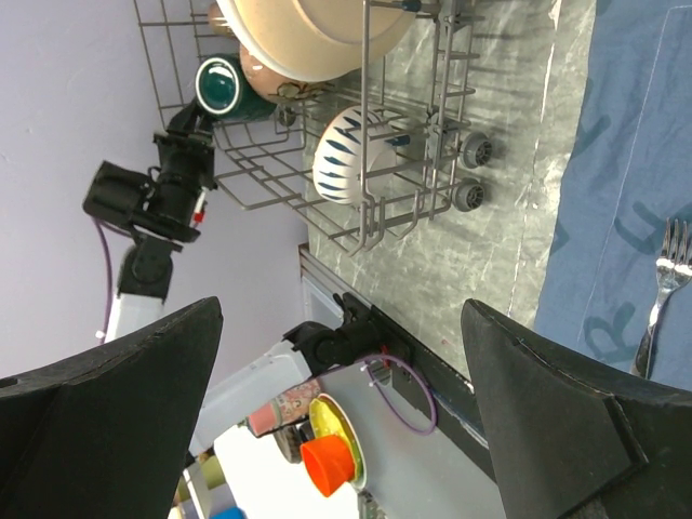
**Where along the depth axis is the metal fork seen at (x=674, y=264), counting from the camera? Spell it out.**
Thirty centimetres.

**Depth estimate for the bowl seen at (x=308, y=40), please. Spell it out.**
Thirty-two centimetres.

**Camera view: the bowl seen at (x=308, y=40) left or right of the gripper?**
Left.

**hmm, the metal fork seen at (x=674, y=264)... left of my hand or right?**
Right.

